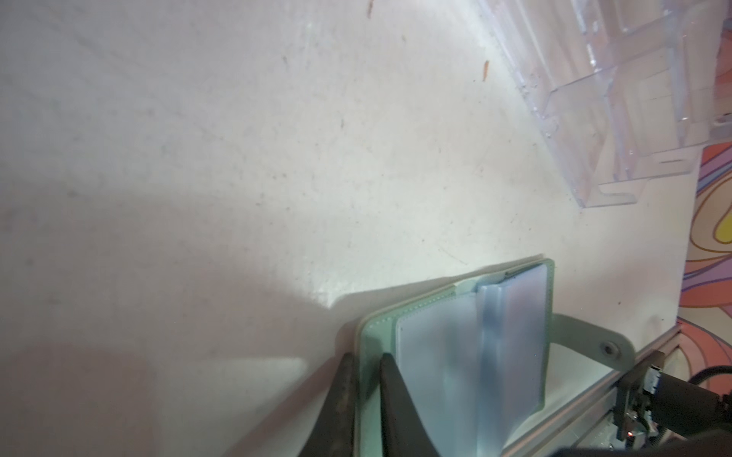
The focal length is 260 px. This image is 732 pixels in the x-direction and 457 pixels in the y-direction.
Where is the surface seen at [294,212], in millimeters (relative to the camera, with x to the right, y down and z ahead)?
(-24, -4, 84)

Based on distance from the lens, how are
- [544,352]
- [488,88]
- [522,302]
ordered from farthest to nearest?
[544,352], [522,302], [488,88]

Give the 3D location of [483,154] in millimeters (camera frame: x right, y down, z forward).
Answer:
(59, -34, 132)

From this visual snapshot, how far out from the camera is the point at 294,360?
9.0cm

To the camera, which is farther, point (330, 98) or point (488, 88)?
point (488, 88)

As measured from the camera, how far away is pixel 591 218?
218 millimetres

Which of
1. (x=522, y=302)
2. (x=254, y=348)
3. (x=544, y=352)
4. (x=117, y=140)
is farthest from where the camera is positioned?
(x=544, y=352)

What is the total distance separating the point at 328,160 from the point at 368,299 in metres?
0.053

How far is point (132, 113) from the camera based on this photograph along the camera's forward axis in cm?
6.1

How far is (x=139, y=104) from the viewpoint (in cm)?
6.2

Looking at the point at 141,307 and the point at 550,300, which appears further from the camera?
the point at 550,300

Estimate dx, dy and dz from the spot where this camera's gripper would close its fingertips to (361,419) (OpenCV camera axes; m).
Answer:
(-0.002, 0.024, 0.011)

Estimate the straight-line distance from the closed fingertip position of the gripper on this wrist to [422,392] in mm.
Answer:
45

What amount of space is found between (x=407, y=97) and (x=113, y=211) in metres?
0.099

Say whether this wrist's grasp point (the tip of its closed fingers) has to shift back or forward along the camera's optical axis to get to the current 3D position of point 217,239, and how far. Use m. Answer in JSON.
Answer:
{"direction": "back", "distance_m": 0.020}

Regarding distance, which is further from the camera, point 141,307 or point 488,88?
point 488,88

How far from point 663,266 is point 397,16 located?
0.544 metres

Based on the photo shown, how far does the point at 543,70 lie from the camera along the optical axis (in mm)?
155

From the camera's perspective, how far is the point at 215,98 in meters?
0.070

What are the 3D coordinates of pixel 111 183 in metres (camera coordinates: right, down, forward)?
(-0.061, -0.009, 0.061)

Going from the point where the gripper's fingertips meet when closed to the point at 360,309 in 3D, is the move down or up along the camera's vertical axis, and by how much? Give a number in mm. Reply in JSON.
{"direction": "up", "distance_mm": 19}

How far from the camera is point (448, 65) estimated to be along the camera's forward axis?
4.48 inches

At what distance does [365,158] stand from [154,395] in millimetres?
91

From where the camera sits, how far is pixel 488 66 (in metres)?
0.128

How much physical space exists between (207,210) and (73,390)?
50mm

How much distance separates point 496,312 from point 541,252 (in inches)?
2.52

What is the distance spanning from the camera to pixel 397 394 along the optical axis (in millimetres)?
73
